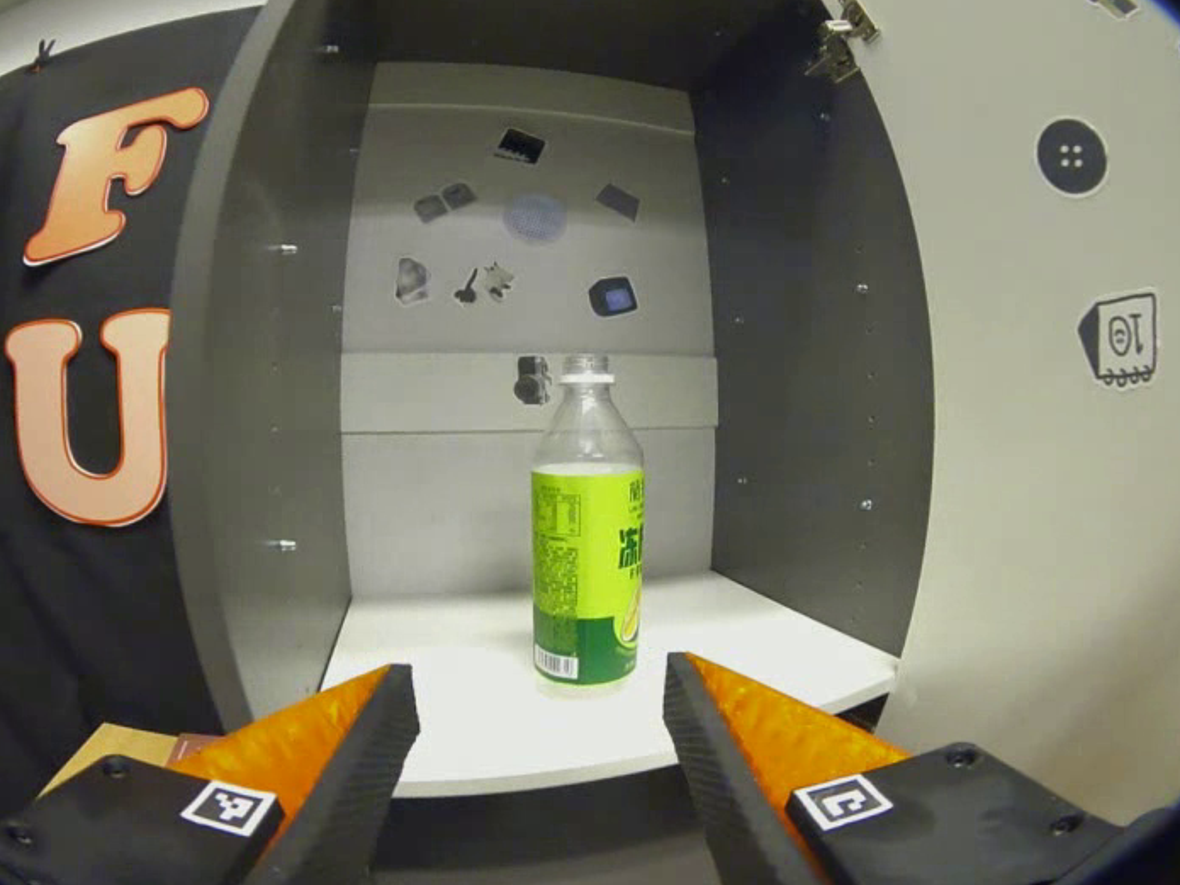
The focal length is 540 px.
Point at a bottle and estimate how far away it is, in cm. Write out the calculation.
Position in the image: (588, 461)
Endpoints: (533, 519), (642, 519)
Span in pixels = 642 − 533 = 109 px
Real span ≈ 5.6 cm
Distance = focal length × real span ÷ span in pixels = 540 × 5.6 ÷ 109 = 27.7 cm
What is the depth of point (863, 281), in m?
0.306
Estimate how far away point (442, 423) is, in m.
0.455
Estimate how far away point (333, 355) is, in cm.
40.2
